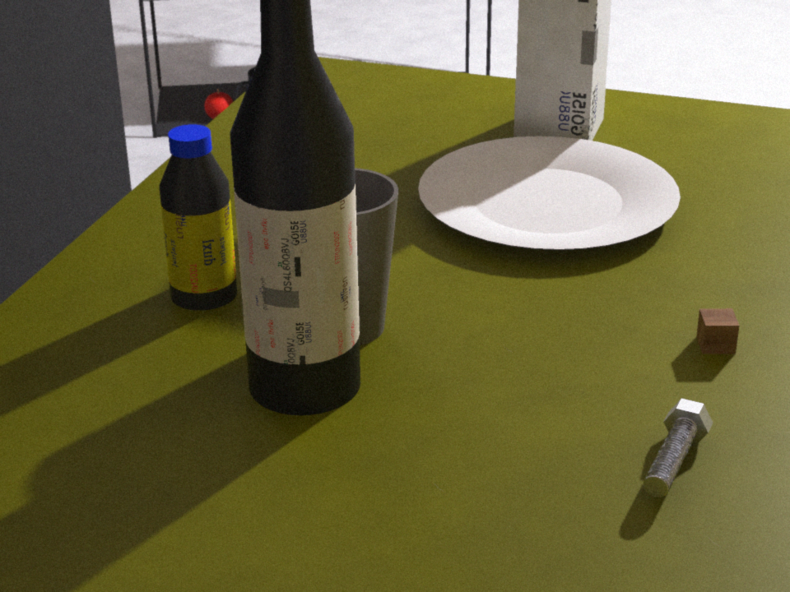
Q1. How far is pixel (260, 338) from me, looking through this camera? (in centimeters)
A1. 89.6

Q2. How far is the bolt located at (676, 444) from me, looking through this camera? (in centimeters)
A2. 85.0

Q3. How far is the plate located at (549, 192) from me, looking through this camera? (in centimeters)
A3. 119.3

